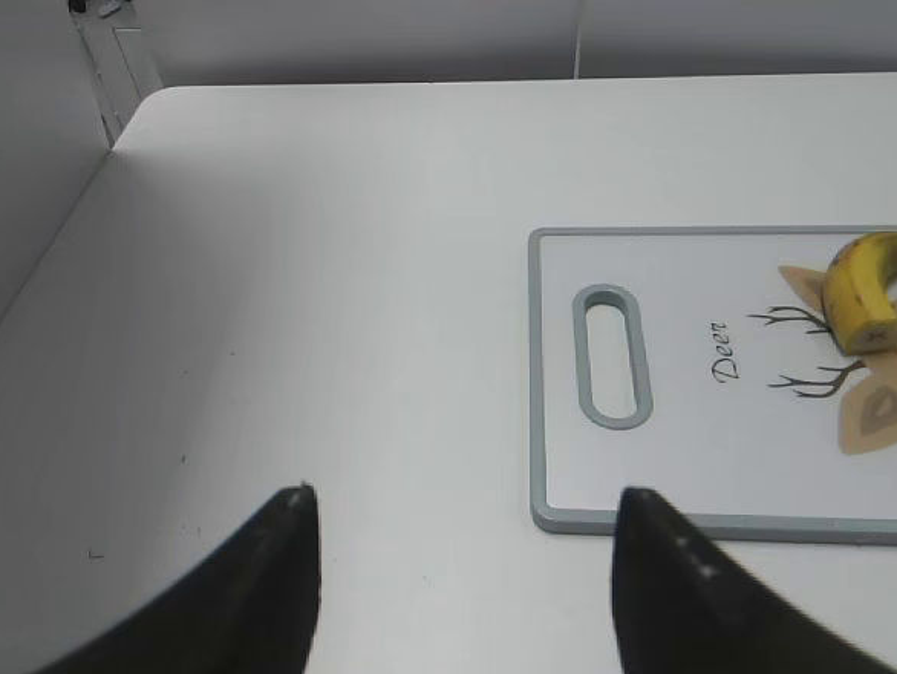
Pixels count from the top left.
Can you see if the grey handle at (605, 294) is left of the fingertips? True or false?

False

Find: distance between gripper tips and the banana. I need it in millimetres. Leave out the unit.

374

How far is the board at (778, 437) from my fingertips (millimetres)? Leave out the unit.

331

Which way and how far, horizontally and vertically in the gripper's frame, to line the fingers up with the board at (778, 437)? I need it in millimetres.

171 to the right, 115 down

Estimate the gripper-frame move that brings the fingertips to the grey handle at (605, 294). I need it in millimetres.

95 to the right, 67 down, 360 forward

